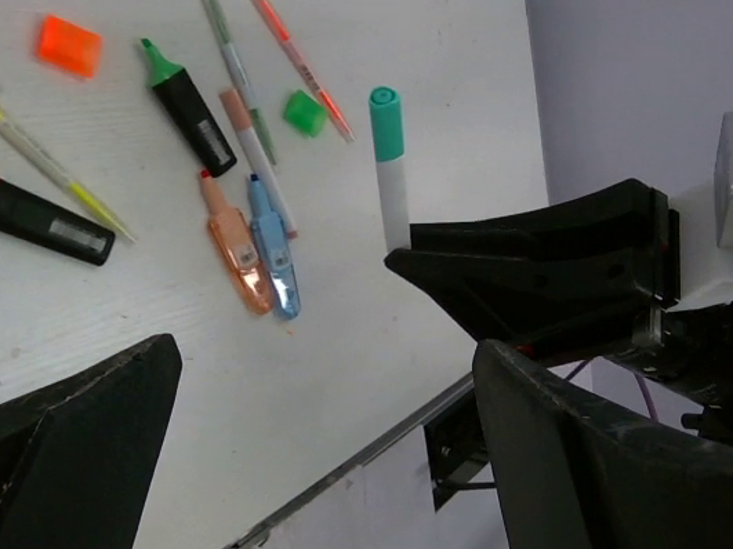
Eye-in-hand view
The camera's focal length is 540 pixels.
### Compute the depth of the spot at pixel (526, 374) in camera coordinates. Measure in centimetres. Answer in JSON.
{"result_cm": 11.3}

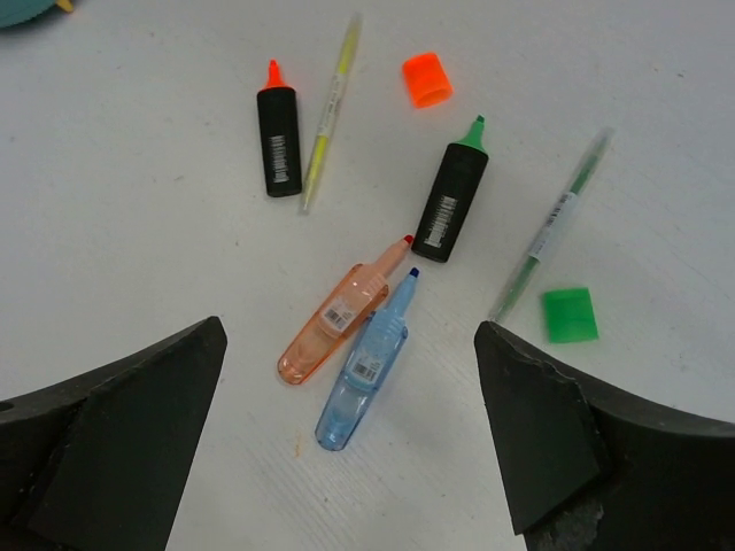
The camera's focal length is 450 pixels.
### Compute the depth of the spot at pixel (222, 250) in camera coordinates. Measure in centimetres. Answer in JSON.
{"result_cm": 30.0}

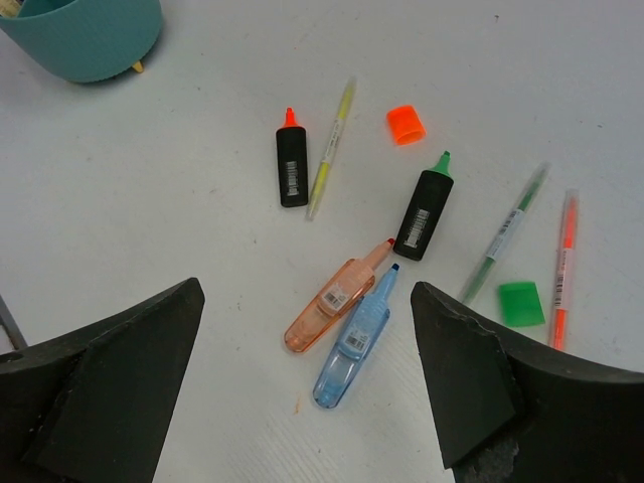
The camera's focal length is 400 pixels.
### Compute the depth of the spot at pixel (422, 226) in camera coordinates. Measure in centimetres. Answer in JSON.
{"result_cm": 30.9}

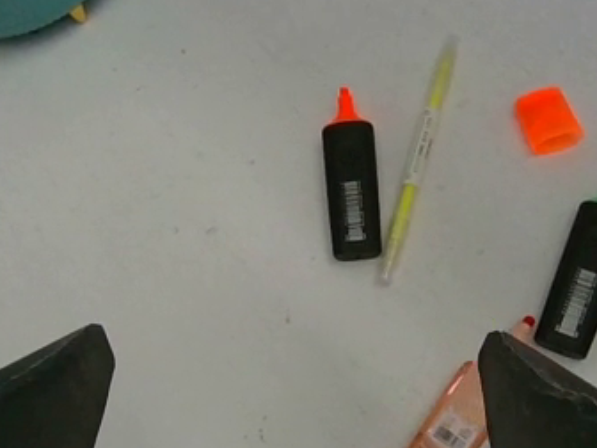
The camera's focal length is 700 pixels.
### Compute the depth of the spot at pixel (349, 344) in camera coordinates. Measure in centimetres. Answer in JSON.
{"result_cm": 32.8}

